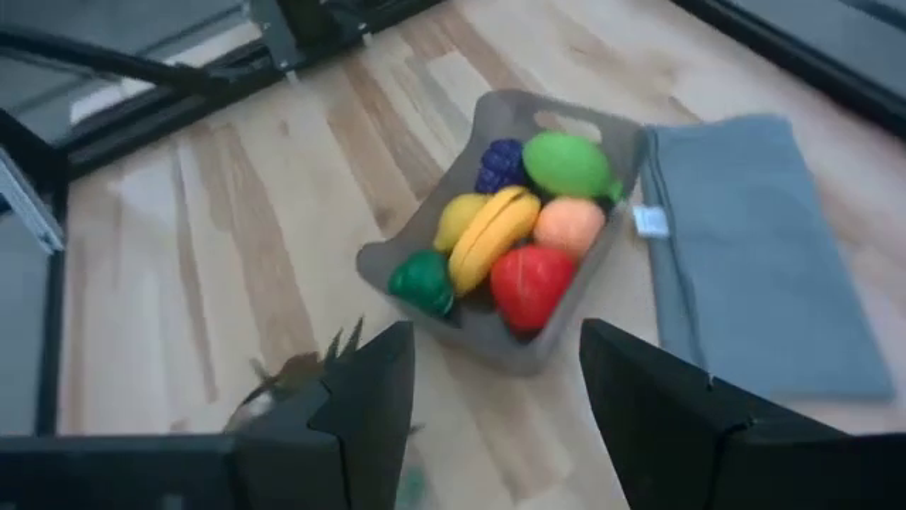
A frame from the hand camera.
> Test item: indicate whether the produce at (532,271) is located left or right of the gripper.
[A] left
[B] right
B
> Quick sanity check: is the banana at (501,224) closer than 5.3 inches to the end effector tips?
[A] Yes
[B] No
B
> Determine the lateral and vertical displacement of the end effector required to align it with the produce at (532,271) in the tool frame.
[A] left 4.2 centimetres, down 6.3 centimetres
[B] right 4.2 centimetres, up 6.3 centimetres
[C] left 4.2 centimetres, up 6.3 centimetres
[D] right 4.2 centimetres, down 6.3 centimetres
D
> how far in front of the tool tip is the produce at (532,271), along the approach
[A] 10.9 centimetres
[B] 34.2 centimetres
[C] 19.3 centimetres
C
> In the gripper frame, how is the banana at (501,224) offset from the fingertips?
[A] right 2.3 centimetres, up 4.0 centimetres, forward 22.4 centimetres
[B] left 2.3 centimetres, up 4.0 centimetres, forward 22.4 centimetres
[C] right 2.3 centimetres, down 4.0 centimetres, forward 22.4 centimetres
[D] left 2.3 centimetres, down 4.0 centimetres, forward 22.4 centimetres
C
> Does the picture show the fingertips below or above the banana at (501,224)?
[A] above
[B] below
B
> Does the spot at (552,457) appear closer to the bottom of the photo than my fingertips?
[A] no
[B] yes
B
